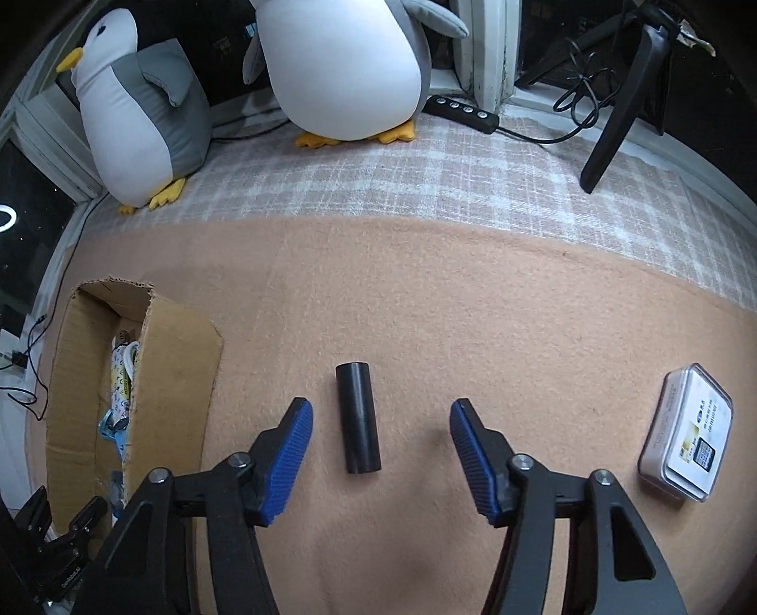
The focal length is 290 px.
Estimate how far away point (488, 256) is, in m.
0.159
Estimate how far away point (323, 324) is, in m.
0.163
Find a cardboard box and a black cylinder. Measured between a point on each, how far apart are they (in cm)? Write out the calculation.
Cardboard box: pixel (180, 344), depth ≈ 12.6 cm
Black cylinder: pixel (353, 376), depth ≈ 13.6 cm
Difference across the image ≈ 9.3 cm
Depth difference = 13.6 − 12.6 = 1.0 cm
Total distance = √(difference across the image² + depth difference²) = √(9.3² + 1.0²) = 9.4 cm
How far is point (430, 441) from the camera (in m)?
0.135
